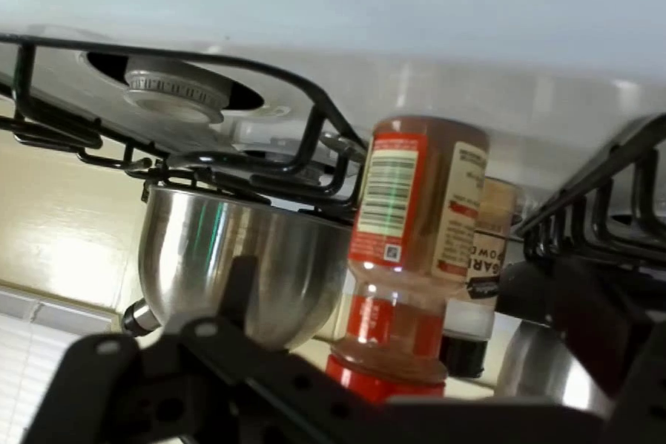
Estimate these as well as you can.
Input: Quick question, how long is the barcode? Roughly is fine.
Output: 3 centimetres
Input: Estimate, in the real 3D scene, the distance from the red-capped spice bottle at 425,168 to the barcode at 382,217. Roughly is fine.
Output: 2 centimetres
Input: Depth of the barcode from the viewer? Roughly is fine.
Output: 20 centimetres
Input: Please report the distance between the lens and the red-capped spice bottle at 425,168. Roughly is fine.
Output: 19 centimetres
